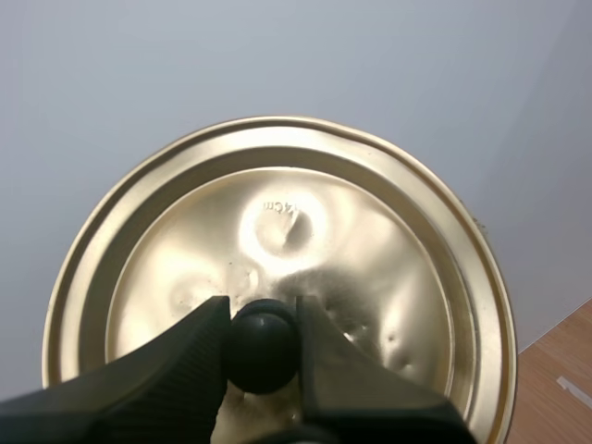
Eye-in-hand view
How far is the point at <465, 17> from where the picture was taken?
I'd say 12.7 inches.
Based on this photo, what's the distance between the point at <465, 17> and the point at <524, 259>?
Approximately 12.7 inches.
Which of these is closer to the viewer: the point at <224, 67> or the point at <574, 419>?
The point at <224, 67>.
distance camera the point at <524, 259>
It's roughly 18.9 inches from the lens.
